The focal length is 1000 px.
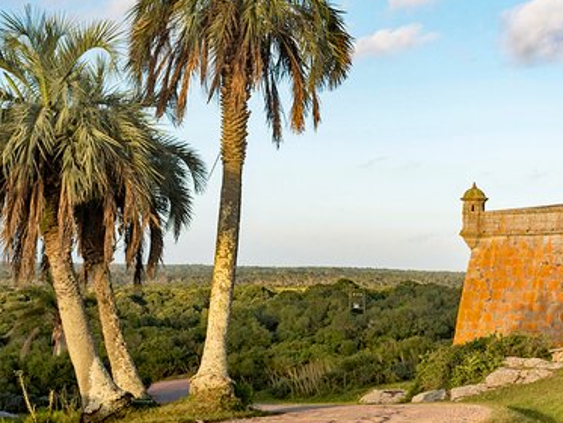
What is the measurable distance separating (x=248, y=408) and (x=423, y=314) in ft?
94.8

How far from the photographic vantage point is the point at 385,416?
637 inches

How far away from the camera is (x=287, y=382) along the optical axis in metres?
28.9

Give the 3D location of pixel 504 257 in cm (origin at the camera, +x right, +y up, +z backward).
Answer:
(625, -130, -2755)

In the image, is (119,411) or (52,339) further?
(52,339)

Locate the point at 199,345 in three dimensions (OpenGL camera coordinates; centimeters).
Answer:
(-322, -531, -4032)

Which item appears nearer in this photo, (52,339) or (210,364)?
(210,364)

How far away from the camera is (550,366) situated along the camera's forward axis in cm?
2201

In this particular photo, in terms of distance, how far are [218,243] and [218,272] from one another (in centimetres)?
49

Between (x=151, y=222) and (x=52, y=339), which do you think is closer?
(x=151, y=222)

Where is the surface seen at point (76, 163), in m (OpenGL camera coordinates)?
(-3.26, 0.76, -16.28)

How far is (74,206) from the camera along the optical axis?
17315 mm

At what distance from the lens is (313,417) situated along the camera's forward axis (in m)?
16.4

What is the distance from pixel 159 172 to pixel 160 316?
37.6 meters

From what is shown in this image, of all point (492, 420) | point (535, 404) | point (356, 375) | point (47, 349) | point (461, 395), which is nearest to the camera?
point (492, 420)

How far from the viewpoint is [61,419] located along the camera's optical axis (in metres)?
15.2

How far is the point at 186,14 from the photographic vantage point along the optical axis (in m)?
16.9

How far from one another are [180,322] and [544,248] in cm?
2724

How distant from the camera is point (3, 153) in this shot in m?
15.7

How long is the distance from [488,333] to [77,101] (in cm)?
1493

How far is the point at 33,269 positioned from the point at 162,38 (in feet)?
14.5

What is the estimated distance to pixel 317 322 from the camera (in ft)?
156

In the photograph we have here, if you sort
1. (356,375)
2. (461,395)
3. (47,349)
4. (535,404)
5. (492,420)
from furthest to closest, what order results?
(47,349) > (356,375) > (461,395) > (535,404) > (492,420)
